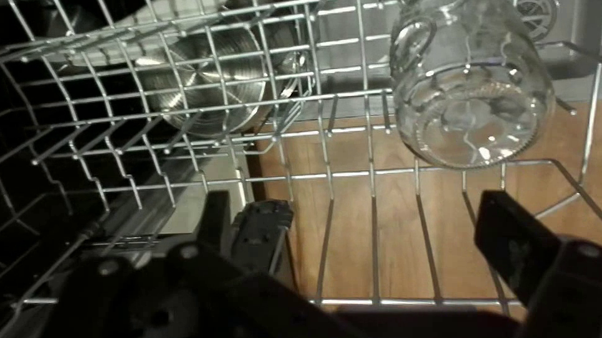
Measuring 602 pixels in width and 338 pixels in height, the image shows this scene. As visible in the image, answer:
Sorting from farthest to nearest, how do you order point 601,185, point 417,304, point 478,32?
point 601,185 → point 417,304 → point 478,32

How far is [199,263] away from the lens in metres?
0.110

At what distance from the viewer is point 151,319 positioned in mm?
111

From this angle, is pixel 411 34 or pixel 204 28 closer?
pixel 411 34

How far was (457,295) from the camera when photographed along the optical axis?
1211 mm

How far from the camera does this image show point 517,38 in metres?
0.239

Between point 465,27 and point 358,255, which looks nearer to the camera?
point 465,27

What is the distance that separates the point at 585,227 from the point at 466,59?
3.345 ft

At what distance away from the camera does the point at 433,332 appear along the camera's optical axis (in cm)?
9.3

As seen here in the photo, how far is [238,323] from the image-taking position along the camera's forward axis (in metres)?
0.088

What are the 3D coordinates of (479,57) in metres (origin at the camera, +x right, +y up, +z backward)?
(0.088, 0.055, -0.231)

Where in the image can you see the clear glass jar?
(468,72)

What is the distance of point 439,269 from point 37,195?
0.975 metres

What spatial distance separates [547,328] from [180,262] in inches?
3.06

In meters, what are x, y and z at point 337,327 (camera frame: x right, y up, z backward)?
(0.006, -0.028, -0.083)

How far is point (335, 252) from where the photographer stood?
48.25 inches

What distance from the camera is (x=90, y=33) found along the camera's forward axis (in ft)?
1.266

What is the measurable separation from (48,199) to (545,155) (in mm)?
964
